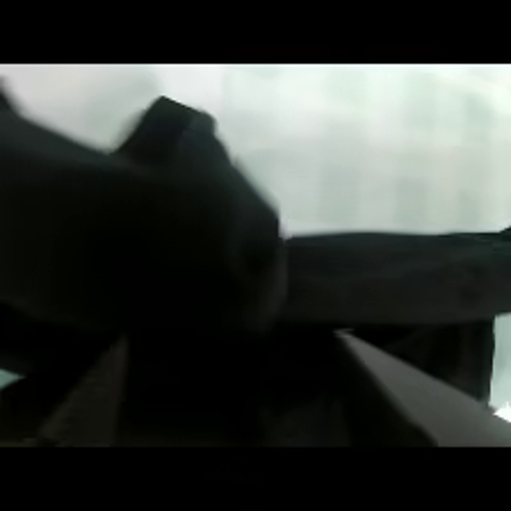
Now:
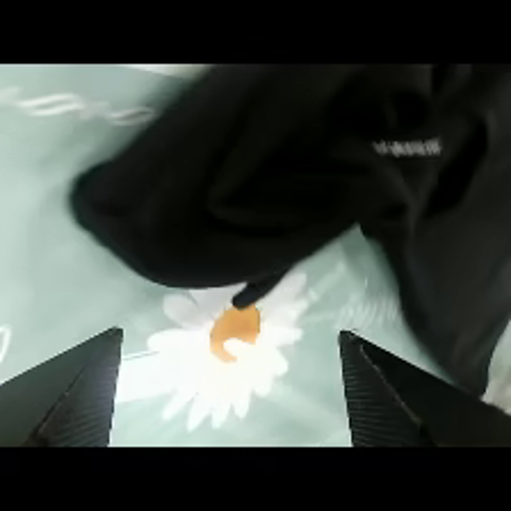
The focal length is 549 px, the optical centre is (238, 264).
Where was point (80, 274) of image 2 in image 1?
out of view
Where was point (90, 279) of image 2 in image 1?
out of view
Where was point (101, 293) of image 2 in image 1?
out of view
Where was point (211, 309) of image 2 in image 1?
out of view
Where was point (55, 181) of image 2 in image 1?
out of view
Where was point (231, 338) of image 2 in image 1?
out of view
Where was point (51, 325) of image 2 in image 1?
out of view
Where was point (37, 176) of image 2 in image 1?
out of view
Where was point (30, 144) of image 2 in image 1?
out of view
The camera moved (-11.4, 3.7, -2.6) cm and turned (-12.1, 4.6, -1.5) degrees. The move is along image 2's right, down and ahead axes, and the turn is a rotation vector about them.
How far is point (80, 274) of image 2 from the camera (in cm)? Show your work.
Match in image 1: out of view, so can't triangulate
Depth by eye ≈ 24.1 cm
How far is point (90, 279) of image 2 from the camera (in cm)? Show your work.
Match in image 1: out of view, so can't triangulate
Depth by eye ≈ 24.5 cm
